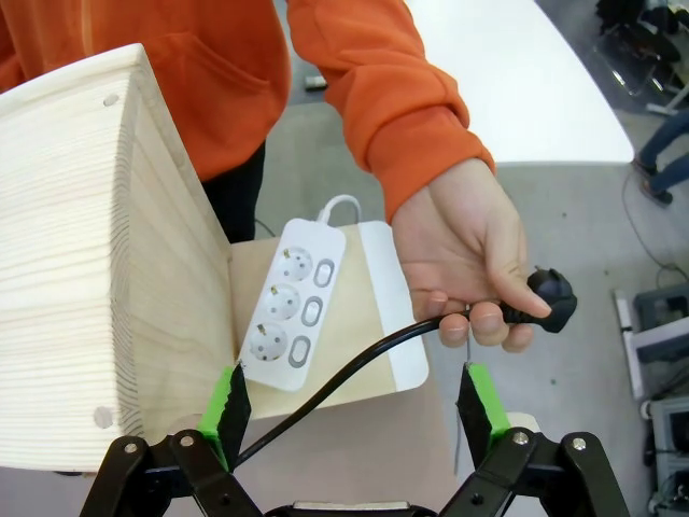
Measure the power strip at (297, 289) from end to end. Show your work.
True span ≈ 17.7 cm
Edges: (267, 384), (319, 222)
Span in the image = sqrt((319 - 267)^2 + (384 - 222)^2) = 170 px
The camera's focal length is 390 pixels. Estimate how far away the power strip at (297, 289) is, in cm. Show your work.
Distance from the camera = focal length * true span / span in the image = 390 * 17.7 / 170 = 40.6 cm
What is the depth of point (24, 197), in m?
0.133
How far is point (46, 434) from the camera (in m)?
0.105
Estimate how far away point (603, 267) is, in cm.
159.3
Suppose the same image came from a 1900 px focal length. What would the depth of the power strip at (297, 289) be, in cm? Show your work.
Distance from the camera = focal length * true span / span in the image = 1900 * 17.7 / 170 = 197.8 cm
